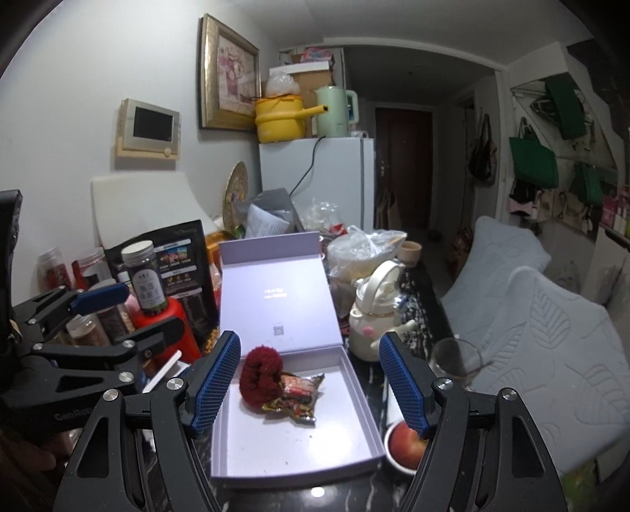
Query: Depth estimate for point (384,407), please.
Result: approximately 34.7 centimetres
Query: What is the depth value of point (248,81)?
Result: approximately 84.6 centimetres
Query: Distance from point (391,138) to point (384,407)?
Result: approximately 373.0 centimetres
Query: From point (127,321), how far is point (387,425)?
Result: approximately 44.0 centimetres
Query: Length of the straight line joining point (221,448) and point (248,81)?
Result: approximately 127.4 centimetres
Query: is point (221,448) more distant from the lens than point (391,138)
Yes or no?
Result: no
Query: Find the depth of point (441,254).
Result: approximately 267.7 centimetres
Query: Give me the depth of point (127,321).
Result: approximately 30.3 centimetres
